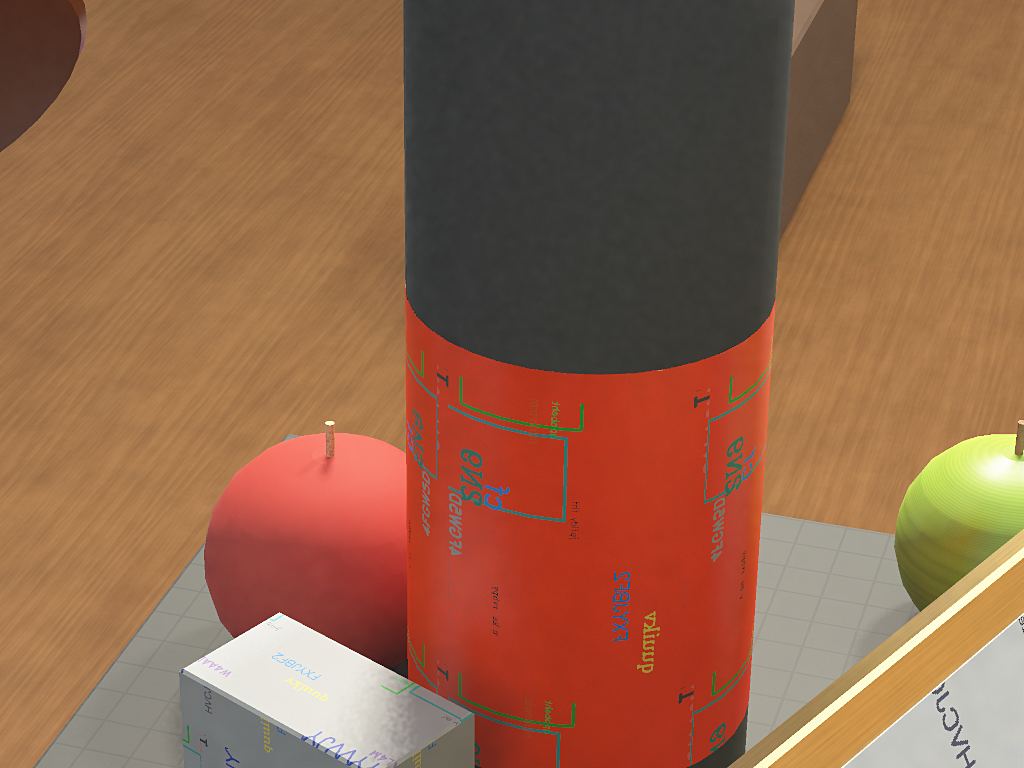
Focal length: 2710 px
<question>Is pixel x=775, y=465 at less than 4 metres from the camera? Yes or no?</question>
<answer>Yes.</answer>
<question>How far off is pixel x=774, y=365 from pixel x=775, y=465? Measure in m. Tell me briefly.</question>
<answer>Approximately 0.18 metres.</answer>
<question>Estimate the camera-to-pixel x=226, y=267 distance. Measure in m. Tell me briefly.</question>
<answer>I'd say 2.68 metres.</answer>
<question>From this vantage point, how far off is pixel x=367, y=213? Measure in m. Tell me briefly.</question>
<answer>I'd estimate 2.80 metres.</answer>
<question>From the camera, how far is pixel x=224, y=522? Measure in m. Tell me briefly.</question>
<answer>Depth: 0.75 metres.</answer>
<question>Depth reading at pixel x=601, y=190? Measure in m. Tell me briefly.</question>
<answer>0.58 metres, roughly.</answer>
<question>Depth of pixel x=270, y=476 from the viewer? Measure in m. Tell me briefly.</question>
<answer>That's 0.74 metres.</answer>
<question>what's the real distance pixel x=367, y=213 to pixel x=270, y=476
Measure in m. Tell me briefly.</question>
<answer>About 2.06 metres.</answer>
